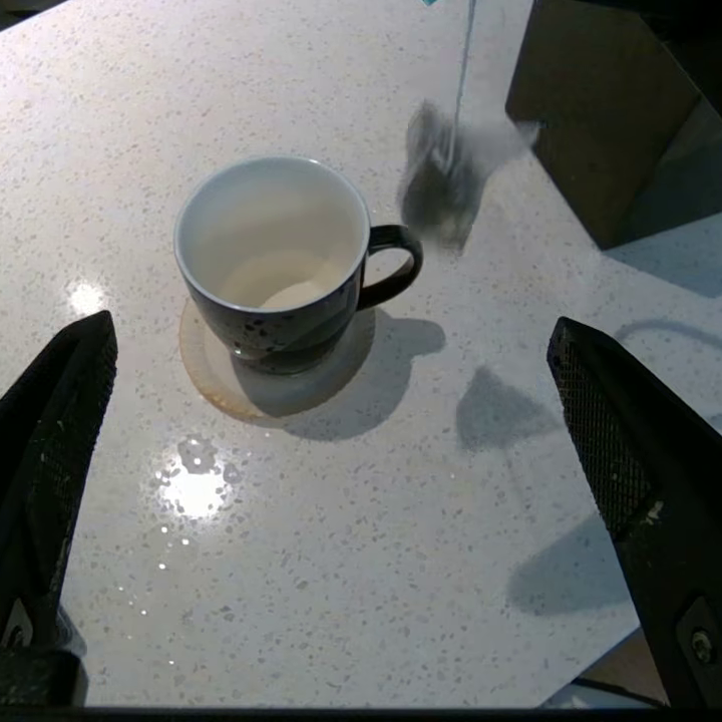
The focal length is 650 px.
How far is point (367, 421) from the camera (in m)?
0.368
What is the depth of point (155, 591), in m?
0.336
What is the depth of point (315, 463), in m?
0.360
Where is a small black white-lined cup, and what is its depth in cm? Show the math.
Position in the image: (277, 239)
Opposite edges: (204, 318), (357, 191)
Size in pixels = √((357 − 204)² + (318 − 191)²) = 199 px
Actual size ≈ 9.5 cm
Depth = focal length × actual size ÷ size in pixels = 650 × 9.5 ÷ 199 = 31.0 cm
